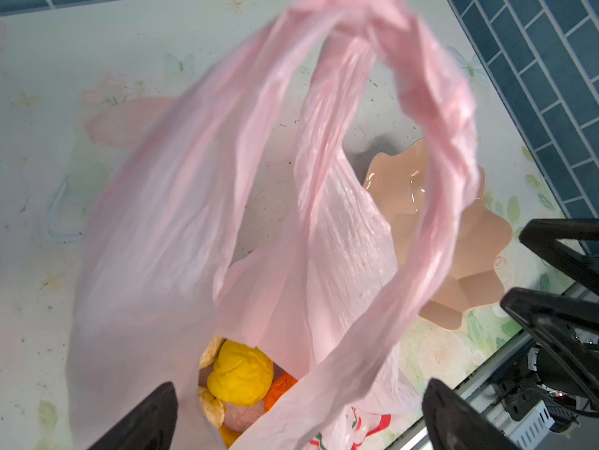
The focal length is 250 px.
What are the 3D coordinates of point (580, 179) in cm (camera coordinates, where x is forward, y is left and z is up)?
(53.6, -58.9, 8.8)

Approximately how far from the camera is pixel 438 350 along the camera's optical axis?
0.38 metres

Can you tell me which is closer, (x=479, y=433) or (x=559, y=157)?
(x=479, y=433)

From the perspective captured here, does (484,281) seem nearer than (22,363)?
No

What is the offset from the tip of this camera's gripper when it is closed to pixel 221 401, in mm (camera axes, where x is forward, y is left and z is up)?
(190, 91, -134)

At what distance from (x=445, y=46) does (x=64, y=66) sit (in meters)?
0.67

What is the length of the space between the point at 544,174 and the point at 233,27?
70.9cm

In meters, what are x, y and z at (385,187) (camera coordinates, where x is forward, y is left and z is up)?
(0.401, -0.135, 0.053)

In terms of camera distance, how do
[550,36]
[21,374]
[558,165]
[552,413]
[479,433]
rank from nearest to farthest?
1. [479,433]
2. [21,374]
3. [552,413]
4. [550,36]
5. [558,165]

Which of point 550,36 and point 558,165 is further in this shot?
point 558,165

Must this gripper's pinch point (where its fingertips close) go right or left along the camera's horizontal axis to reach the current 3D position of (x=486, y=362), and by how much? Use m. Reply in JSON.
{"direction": "right", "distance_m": 0.314}

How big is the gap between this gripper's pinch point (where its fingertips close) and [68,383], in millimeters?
308

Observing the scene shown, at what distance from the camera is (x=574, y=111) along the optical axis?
0.51m

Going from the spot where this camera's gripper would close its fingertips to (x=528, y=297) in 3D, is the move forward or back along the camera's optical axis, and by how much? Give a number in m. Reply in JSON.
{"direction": "forward", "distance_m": 0.035}

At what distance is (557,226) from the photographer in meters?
0.14

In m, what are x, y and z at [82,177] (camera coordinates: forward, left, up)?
(0.320, 0.272, 0.055)

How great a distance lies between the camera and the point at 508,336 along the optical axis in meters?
0.42

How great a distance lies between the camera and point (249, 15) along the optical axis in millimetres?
442

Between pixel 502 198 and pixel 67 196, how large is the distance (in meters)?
0.71

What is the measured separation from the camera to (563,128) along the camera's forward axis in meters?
0.53

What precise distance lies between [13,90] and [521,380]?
2.671ft

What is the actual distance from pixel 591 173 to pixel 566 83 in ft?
0.57

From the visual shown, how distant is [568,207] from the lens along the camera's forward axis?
56.7 centimetres

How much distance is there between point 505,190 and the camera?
503 millimetres

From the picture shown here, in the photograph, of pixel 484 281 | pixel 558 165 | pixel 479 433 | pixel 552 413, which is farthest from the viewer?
pixel 558 165

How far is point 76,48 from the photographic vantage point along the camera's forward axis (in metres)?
0.36

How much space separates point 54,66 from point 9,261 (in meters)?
0.24
